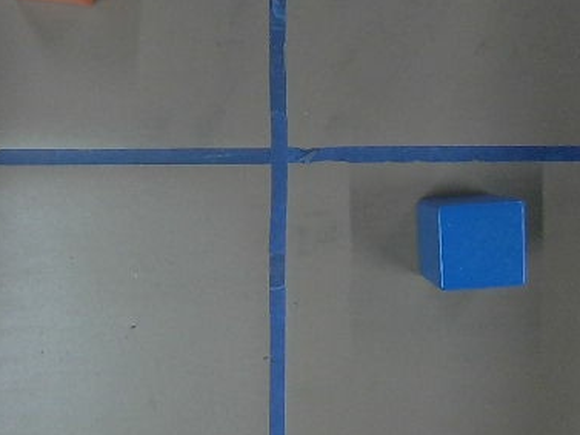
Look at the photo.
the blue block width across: 6.1 cm.
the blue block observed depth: 40.4 cm.
